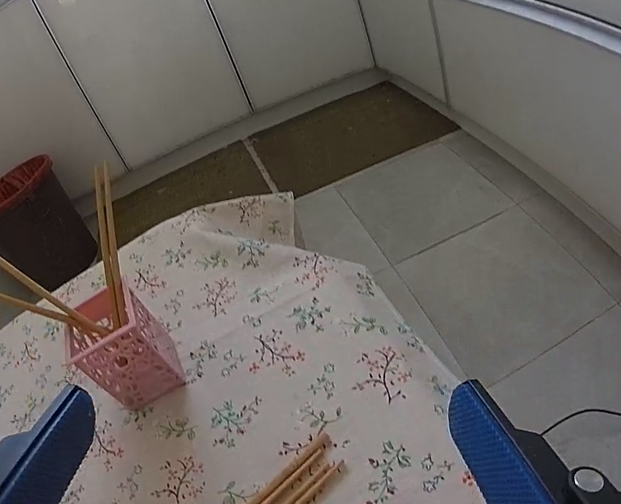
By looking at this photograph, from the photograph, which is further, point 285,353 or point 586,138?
point 586,138

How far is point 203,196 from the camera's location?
3.782 ft

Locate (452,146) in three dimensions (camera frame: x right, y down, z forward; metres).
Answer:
(0.347, -0.256, 1.019)

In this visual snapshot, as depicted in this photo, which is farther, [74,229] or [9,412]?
[74,229]

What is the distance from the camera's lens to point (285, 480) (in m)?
0.315

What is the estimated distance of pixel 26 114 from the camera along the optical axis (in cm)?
98.9

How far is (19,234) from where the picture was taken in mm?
900

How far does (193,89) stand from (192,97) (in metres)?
0.024

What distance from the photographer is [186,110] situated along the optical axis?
117.3cm

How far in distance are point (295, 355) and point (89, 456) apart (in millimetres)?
237

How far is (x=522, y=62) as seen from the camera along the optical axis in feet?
2.129

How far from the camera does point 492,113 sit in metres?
0.824

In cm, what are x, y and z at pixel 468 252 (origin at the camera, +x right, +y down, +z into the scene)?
(29.1, -0.1, 77.8)

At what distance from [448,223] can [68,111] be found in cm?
100.3

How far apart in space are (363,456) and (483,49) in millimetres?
747

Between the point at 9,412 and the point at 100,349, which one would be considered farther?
the point at 9,412

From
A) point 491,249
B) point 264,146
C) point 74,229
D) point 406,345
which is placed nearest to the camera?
point 406,345

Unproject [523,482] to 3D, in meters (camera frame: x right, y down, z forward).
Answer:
(0.044, 0.045, 0.073)

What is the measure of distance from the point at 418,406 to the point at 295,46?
1.094 m

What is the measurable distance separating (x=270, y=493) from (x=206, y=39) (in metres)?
1.096

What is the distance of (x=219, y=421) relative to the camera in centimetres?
37.2

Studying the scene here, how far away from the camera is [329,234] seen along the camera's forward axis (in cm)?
91.3

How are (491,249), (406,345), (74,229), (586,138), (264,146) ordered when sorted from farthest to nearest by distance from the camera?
1. (264,146)
2. (74,229)
3. (491,249)
4. (586,138)
5. (406,345)
